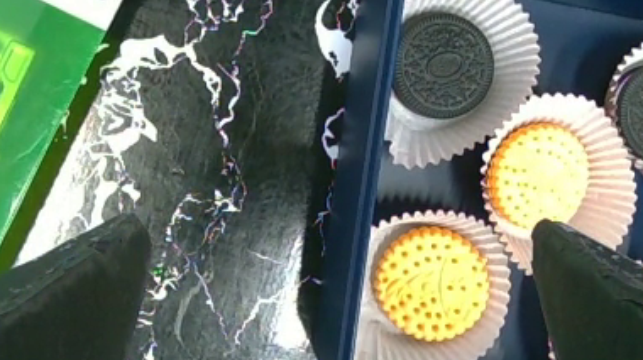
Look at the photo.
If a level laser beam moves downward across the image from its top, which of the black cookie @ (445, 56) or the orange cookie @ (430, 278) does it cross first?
the black cookie
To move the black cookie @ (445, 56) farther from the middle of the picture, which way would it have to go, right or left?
right
